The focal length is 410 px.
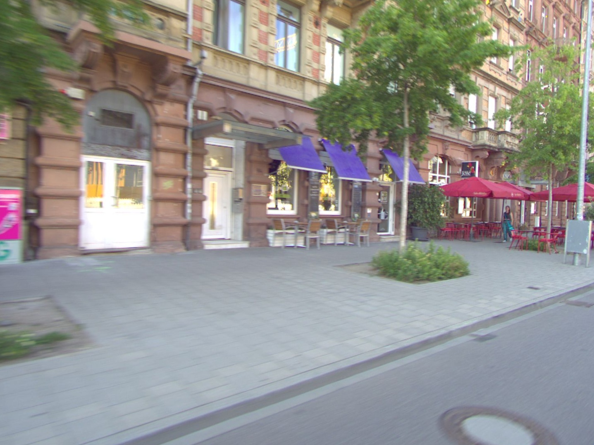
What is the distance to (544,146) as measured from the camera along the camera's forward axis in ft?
49.3

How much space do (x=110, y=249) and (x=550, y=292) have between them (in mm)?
9138

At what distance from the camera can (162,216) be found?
10.2 metres

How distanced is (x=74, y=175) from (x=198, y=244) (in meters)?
3.47

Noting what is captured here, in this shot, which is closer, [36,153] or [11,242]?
[11,242]

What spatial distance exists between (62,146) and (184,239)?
140 inches

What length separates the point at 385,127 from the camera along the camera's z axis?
363 inches

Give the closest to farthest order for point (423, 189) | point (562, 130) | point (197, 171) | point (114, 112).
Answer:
point (114, 112), point (197, 171), point (562, 130), point (423, 189)

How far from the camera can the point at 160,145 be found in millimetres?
10055

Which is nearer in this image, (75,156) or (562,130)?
(75,156)

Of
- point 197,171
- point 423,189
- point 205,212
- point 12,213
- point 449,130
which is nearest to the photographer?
point 12,213

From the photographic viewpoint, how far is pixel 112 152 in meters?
9.63

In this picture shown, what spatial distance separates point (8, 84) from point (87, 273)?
328 cm

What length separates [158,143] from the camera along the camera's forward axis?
32.7 feet

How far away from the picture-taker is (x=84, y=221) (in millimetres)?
9340

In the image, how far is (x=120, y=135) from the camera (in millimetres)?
9745

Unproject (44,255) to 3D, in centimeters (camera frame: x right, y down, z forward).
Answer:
(-522, 65, 853)

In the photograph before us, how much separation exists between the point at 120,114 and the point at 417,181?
481 inches

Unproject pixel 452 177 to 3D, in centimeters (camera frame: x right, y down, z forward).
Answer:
(760, -214, 1993)

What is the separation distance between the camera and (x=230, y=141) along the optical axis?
12594 millimetres

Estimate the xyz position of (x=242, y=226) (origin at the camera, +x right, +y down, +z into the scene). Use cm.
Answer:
(-164, 9, 1247)

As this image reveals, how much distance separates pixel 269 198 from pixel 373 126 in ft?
15.6

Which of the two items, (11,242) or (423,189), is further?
(423,189)
